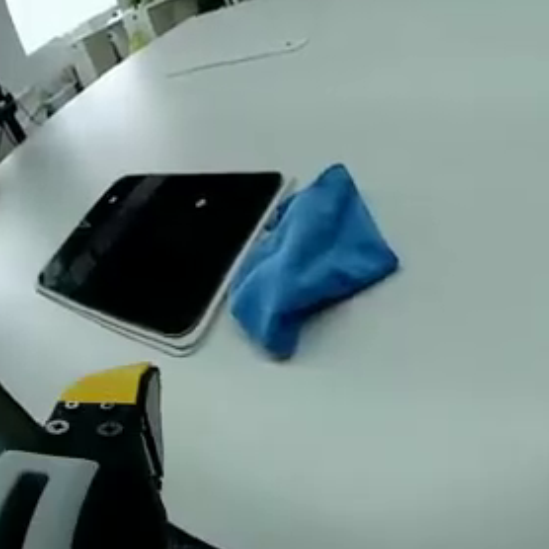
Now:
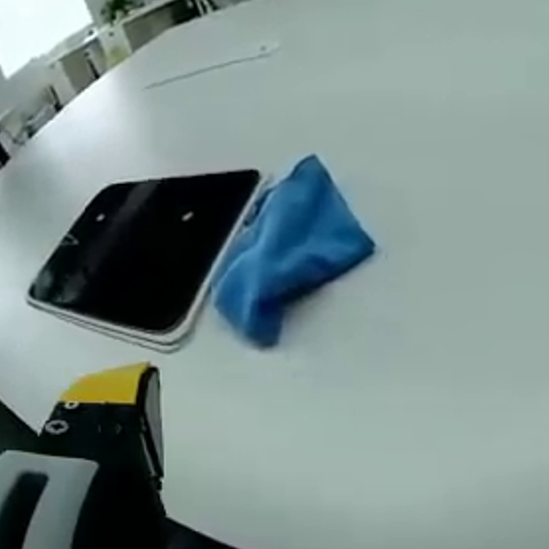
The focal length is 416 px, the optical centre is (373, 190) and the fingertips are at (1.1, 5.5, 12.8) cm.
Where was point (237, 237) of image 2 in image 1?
[258, 242]
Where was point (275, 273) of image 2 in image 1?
[296, 286]
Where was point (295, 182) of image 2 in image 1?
[320, 191]
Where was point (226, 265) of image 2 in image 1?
[244, 272]
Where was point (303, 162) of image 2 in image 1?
[328, 171]
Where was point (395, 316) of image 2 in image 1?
[415, 336]
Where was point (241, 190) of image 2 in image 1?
[263, 192]
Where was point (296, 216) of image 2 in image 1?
[320, 226]
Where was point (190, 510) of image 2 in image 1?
[193, 517]
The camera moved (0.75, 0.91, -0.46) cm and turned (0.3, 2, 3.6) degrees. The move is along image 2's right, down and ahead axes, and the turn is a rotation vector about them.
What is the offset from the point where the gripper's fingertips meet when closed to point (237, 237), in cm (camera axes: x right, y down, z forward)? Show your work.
In image 1: (258, 242)
Lens distortion: small
Without the rotation = (258, 242) rotated by (-0.3, -2, -3.6) degrees = (246, 252)
Disparity in y = 252 - 237 = 15 px
Pixels from centre = 252 - 190 = 62 px
Depth = (focal length * move down - pixels from centre * move ahead) / disparity = (416 * 0.91 - 62 * (-0.46)) / 15 = (378.56 - (-28.52)) / 15 = 407.08 / 15 = 27.1 cm
Right of the camera ~ -9.2 cm
Down from the camera ~ 3.2 cm
From the fingertips = (right, down, depth) - fingertips = (-9.2, 3.2, 27.1) - (1.1, 5.5, 12.8) = (-10.3, -2.3, 14.3) cm
Between the fingers? no
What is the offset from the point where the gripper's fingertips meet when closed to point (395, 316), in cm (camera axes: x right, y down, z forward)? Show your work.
In image 1: (415, 336)
Lens distortion: too large to triangulate
Depth ~ 20.5 cm
Right of the camera ~ 1.1 cm
Down from the camera ~ 6.4 cm
From the fingertips = (right, down, depth) - fingertips = (1.1, 6.4, 20.5) - (1.1, 5.5, 12.8) = (0.0, 0.9, 7.7) cm
Between the fingers? no
